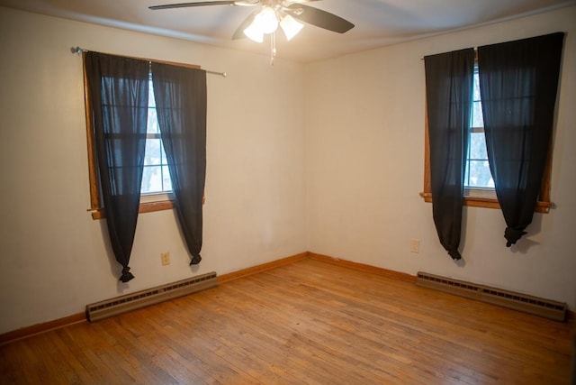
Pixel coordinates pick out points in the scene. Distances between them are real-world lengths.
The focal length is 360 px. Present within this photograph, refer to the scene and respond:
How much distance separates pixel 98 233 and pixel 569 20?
4174mm

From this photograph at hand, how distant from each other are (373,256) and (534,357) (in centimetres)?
189

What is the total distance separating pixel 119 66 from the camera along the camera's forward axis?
10.1 ft

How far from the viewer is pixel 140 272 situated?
11.1ft

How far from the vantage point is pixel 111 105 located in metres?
3.05

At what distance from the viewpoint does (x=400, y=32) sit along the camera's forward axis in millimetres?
3400

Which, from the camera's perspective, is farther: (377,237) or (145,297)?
(377,237)

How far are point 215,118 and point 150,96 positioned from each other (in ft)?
2.27

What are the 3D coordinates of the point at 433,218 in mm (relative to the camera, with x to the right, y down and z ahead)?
(1448, 260, 3633)

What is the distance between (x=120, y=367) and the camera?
7.99 feet

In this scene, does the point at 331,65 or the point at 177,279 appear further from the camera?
the point at 331,65

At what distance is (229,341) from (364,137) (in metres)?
2.58

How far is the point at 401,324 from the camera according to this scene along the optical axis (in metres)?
2.96

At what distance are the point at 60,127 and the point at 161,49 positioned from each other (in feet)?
3.75

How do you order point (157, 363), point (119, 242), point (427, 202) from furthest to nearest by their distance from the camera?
1. point (427, 202)
2. point (119, 242)
3. point (157, 363)

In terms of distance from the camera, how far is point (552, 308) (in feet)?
9.84

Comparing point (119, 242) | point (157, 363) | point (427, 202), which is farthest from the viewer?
point (427, 202)

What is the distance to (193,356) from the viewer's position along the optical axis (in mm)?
2557

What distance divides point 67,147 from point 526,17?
389 cm

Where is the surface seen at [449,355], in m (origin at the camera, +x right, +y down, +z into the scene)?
(1.11, 1.12, 2.50)

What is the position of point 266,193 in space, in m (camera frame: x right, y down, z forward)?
(-0.25, 0.01, 4.37)

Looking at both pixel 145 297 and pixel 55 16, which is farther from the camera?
pixel 145 297

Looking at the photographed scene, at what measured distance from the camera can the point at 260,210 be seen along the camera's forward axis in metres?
4.31
